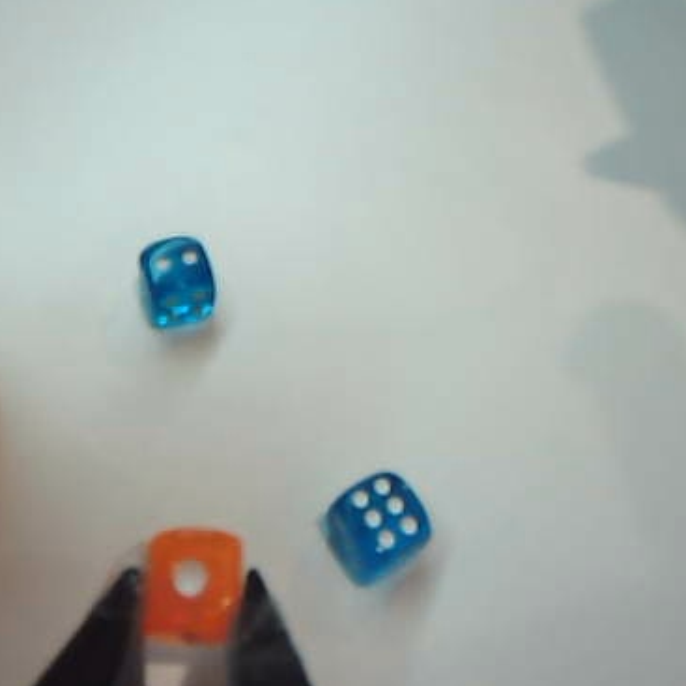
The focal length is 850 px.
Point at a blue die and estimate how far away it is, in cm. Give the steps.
Position in the image: (378, 524)
Opposite edges: (335, 551), (420, 500)
Size in pixels = sqrt((420 - 335)**2 + (551 - 500)**2) = 99 px
True size ~ 1.5 cm
Distance from the camera = focal length * true size / size in pixels = 850 * 1.5 / 99 = 12.9 cm
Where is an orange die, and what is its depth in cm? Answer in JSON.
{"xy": [195, 565], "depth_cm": 10.2}
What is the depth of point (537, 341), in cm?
15.7
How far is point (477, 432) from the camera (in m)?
0.145
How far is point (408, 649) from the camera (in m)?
0.124
